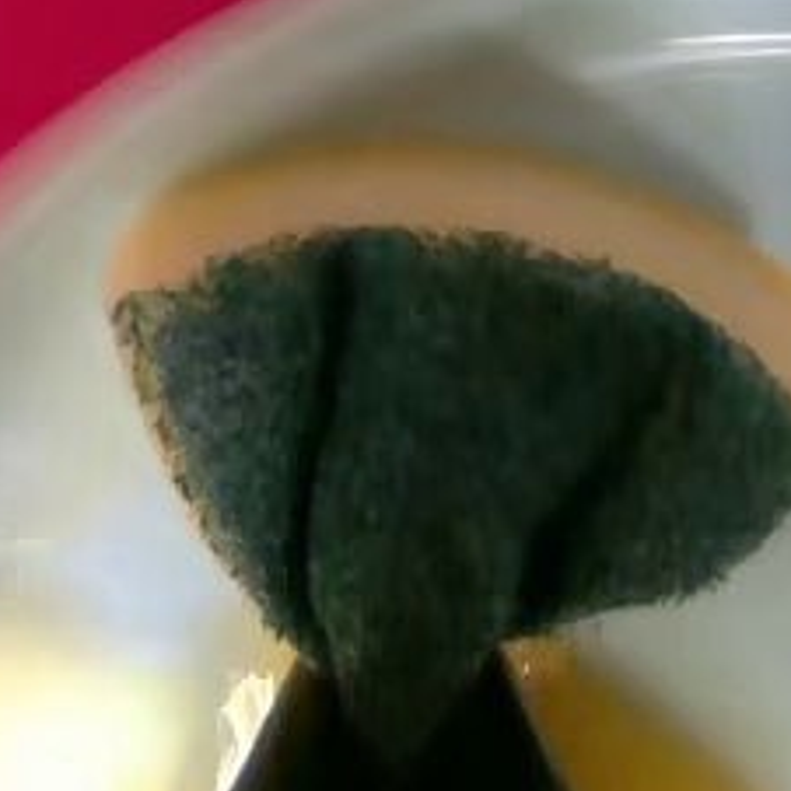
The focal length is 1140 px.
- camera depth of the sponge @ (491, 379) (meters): 0.093
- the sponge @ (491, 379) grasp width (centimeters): 5.1
